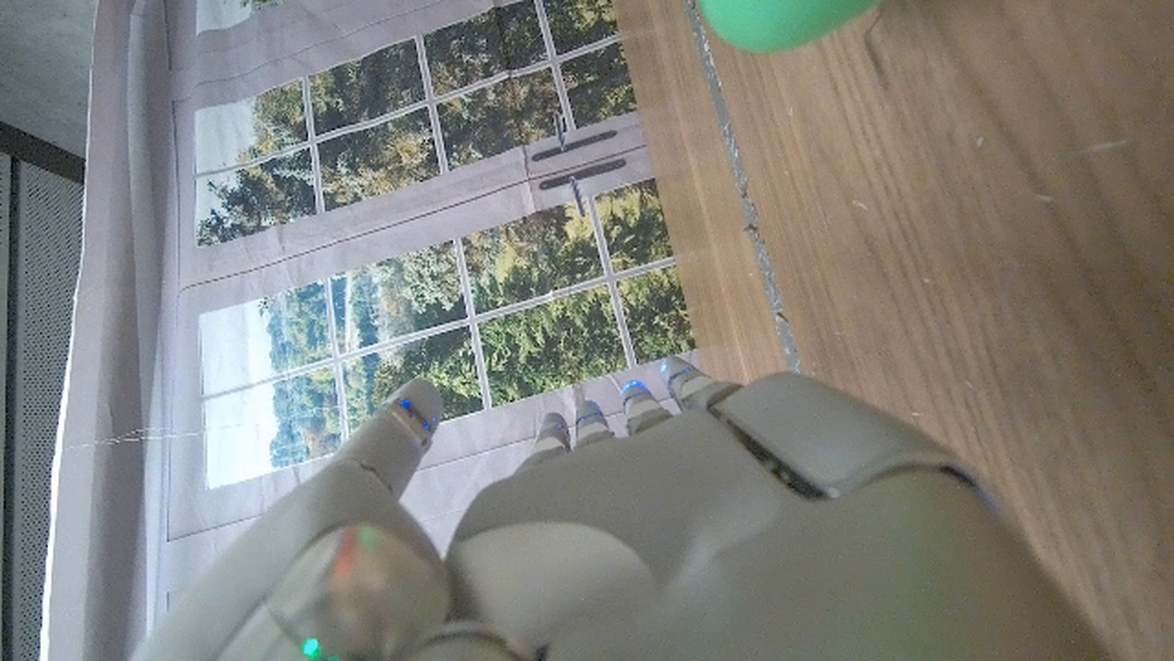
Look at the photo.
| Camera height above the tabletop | 11.8 centimetres |
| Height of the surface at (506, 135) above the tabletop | 19.2 centimetres |
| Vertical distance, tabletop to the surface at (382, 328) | 40.8 centimetres |
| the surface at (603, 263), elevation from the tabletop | 9.4 centimetres |
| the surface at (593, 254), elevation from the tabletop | 10.3 centimetres |
